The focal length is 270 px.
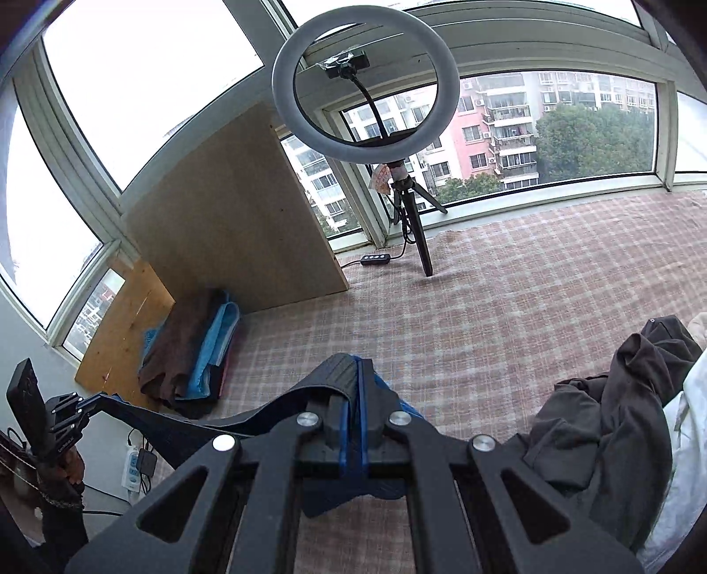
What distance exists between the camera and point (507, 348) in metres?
0.346

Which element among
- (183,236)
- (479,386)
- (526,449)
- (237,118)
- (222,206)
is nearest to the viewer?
(526,449)

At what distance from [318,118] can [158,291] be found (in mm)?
703

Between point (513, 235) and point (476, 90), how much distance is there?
1.010 ft

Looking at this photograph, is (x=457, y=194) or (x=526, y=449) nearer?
(x=526, y=449)

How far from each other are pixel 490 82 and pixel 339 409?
0.600 m

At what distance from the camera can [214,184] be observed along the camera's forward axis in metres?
0.471

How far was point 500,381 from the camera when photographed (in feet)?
1.058

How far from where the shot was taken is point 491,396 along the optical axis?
314mm

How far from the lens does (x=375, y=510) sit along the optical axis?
0.270m

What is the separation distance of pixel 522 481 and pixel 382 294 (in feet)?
1.577

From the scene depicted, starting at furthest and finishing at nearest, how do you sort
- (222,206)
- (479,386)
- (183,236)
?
(183,236)
(222,206)
(479,386)

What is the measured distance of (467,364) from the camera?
1.186ft

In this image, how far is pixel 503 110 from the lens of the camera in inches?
15.82

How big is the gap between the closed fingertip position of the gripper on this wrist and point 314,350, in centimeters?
38.6

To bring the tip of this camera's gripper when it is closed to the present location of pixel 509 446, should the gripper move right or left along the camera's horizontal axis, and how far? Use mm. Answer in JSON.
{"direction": "right", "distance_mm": 188}

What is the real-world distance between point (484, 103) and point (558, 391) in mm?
525

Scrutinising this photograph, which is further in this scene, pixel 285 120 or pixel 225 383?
pixel 225 383

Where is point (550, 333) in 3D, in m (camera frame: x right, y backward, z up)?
(0.291, -0.326, -0.058)

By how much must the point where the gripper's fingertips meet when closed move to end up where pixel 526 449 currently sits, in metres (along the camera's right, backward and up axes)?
(0.204, -0.110, -0.149)

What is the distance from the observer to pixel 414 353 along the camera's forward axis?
411mm

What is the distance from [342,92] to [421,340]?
43.5 cm

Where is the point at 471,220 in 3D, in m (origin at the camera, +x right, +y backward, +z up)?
(0.263, -0.558, 0.167)

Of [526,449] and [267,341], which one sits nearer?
[526,449]

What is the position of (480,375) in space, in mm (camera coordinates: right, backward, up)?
(177, -341, -114)

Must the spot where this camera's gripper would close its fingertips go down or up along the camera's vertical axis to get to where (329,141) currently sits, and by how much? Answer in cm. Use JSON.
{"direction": "up", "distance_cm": 26.9}

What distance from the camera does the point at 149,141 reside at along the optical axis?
47.0 centimetres
